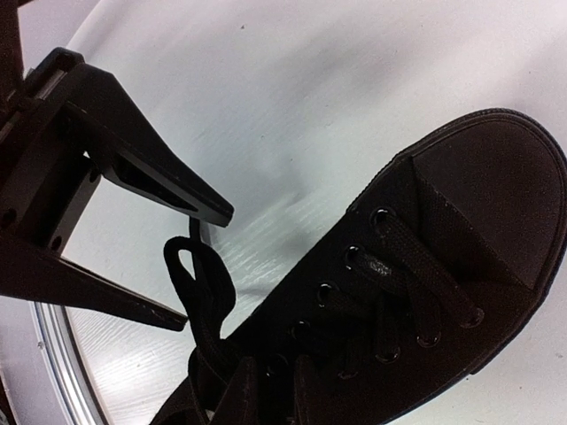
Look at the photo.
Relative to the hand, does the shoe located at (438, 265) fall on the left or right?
right
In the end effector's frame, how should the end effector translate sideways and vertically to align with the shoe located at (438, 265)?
4.8 centimetres to the right; 3.5 centimetres up
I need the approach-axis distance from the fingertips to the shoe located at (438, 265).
about 0.9 centimetres
